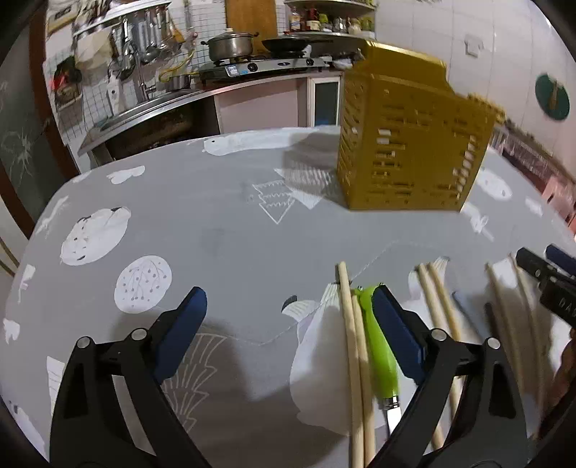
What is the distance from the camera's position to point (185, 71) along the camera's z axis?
1026mm

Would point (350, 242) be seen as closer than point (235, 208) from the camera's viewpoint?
Yes

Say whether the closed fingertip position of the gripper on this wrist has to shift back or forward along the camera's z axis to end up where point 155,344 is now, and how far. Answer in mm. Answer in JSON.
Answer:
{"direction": "back", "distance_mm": 66}

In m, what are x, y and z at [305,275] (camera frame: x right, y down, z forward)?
(0.013, 0.035, 0.165)

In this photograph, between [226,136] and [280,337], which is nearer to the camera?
[280,337]

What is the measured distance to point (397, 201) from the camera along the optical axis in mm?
206

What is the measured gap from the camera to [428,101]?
0.131 meters

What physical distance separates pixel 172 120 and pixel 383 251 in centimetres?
99.8

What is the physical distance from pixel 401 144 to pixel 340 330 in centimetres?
15.6

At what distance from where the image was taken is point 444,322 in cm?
12.6

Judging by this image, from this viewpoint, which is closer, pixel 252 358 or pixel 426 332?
pixel 426 332

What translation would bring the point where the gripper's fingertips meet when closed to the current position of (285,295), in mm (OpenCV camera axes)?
(-1, 12, 24)

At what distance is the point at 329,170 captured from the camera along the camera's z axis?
264 mm

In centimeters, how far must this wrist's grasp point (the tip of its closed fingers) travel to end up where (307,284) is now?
3.4

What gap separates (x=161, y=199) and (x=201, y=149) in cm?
11.3

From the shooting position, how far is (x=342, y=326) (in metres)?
0.136

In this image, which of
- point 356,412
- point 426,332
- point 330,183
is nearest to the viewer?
point 426,332

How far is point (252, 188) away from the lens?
0.238m

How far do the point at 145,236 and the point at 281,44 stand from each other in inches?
55.59

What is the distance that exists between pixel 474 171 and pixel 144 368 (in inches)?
11.84

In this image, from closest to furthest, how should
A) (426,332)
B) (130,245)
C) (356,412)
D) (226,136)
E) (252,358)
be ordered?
(426,332) → (356,412) → (252,358) → (130,245) → (226,136)

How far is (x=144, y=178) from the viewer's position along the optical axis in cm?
26.9

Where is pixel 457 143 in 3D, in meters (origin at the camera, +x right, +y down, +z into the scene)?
(0.161, -0.082, 0.154)

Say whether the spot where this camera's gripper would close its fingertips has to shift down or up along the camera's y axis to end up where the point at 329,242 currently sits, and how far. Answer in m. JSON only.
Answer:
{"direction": "up", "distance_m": 0.024}

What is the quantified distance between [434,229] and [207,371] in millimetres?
234

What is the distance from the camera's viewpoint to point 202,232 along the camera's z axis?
196mm

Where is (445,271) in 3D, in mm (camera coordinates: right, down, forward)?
(138, 37, 158)
